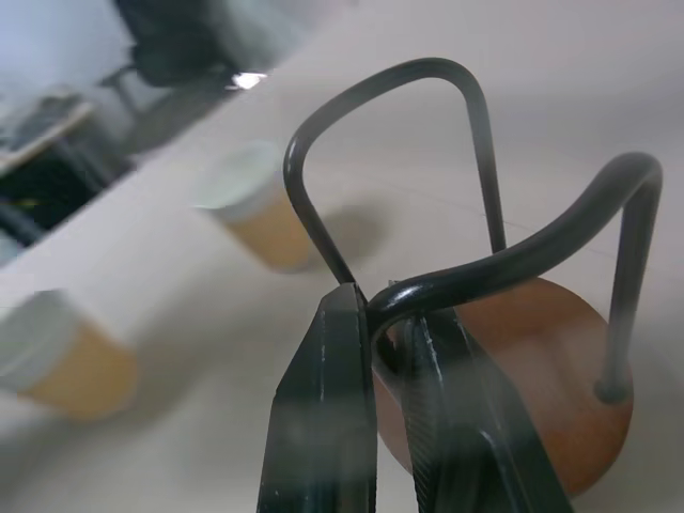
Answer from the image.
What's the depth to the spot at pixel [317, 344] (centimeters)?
It's roughly 7.0 centimeters from the lens.
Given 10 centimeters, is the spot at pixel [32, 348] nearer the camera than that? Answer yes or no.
no
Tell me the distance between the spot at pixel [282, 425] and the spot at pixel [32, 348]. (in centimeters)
That's roughly 29.4 centimeters.
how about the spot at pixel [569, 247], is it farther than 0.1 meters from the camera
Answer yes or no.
no
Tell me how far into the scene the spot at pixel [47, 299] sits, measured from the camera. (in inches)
Around 12.2 inches.
